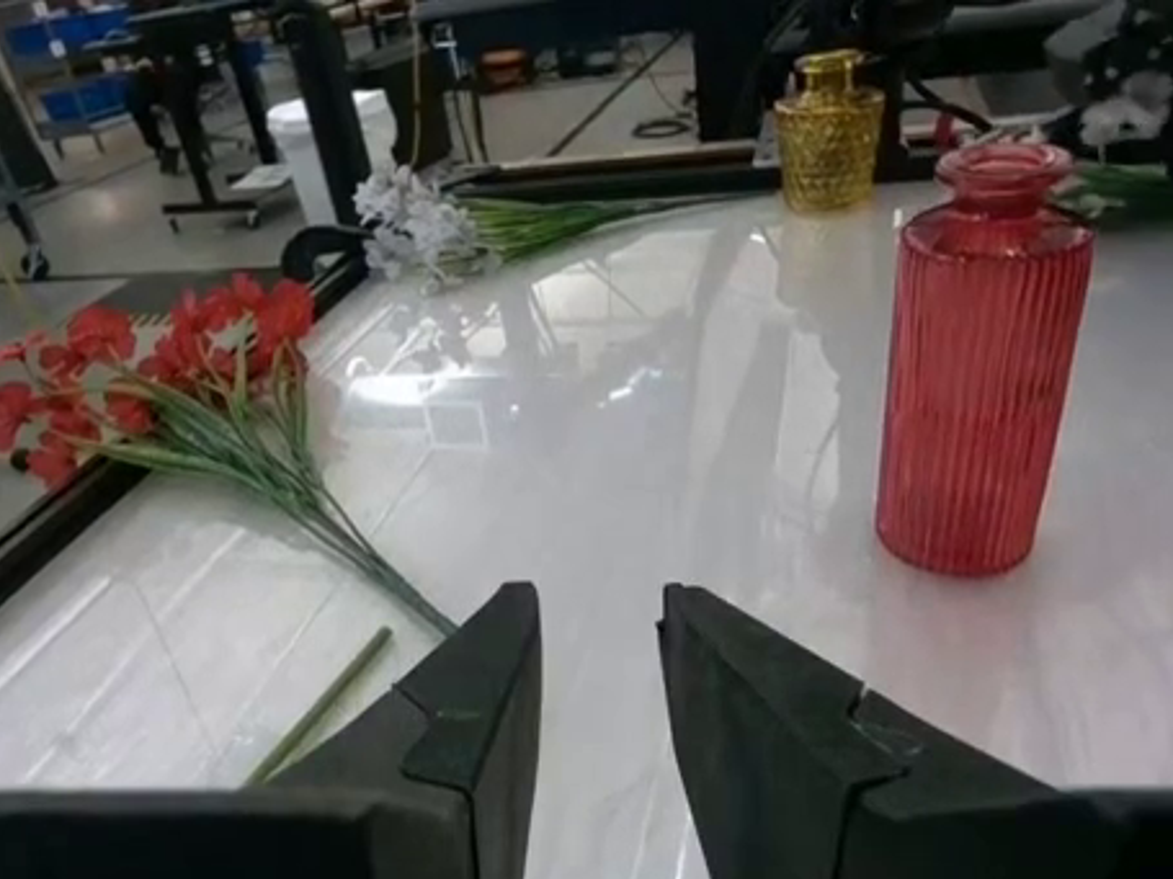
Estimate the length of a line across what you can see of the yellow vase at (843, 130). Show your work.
True span ≈ 6.9 cm
Edges: (779, 130), (880, 130)
Apparent span = 880 - 779 = 101 px
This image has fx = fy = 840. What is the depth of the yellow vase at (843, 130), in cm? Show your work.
Distance = focal length × true span / apparent span = 840 × 6.9 / 101 = 57.4 cm
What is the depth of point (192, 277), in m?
3.690
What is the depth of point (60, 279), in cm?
395.9
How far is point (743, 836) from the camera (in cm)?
7.8
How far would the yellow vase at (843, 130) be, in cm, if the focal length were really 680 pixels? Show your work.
Distance = focal length × true span / apparent span = 680 × 6.9 / 101 = 46.5 cm
